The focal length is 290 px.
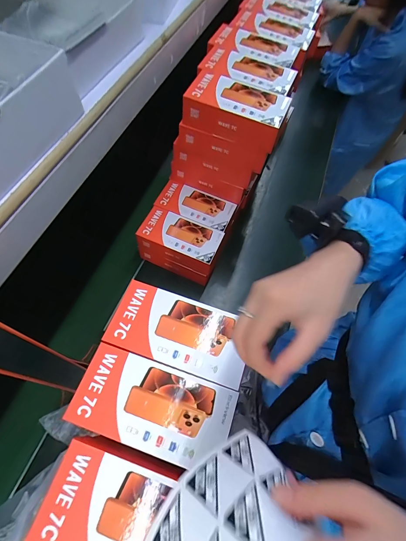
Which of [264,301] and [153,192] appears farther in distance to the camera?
[153,192]

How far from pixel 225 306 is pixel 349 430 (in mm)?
414

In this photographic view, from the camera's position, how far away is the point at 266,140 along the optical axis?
20.54 inches

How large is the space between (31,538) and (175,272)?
0.529 meters

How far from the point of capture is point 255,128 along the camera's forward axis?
0.513m

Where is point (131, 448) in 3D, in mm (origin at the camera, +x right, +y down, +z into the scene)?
(-77, 192, 312)

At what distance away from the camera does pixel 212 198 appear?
71.6 centimetres

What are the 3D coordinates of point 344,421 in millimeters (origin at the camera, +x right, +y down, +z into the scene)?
(183, 196, 374)

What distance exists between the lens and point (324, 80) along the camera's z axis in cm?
117.9

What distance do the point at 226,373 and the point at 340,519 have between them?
0.607ft

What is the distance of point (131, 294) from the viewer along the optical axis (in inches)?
15.58

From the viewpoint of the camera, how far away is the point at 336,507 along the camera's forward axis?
0.609ft

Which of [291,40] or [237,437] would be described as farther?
[291,40]

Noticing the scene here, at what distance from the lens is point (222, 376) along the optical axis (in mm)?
353

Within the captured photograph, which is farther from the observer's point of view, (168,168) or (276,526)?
(168,168)

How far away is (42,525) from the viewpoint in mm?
279

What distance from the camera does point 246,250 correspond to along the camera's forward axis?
0.779 m

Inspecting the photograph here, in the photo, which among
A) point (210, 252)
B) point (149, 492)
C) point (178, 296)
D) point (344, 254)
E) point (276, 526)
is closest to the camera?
point (276, 526)

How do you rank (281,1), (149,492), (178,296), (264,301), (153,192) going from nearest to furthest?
1. (264,301)
2. (149,492)
3. (178,296)
4. (153,192)
5. (281,1)

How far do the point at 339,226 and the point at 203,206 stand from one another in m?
0.447

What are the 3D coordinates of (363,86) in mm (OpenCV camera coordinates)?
(578, -660, 1038)

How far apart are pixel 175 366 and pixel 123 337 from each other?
76mm

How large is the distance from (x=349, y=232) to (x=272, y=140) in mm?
292
